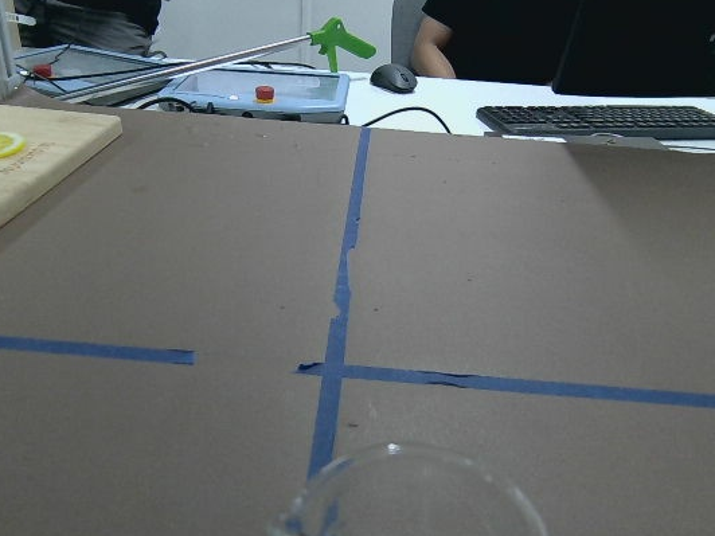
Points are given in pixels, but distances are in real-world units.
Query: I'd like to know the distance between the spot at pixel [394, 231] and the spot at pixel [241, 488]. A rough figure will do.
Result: 10 in
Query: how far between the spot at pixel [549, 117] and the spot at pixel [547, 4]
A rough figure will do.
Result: 25 in
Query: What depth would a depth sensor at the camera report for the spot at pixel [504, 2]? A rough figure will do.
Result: 61 in
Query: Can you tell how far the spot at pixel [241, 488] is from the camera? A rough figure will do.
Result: 10 in
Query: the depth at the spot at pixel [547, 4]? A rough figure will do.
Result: 60 in
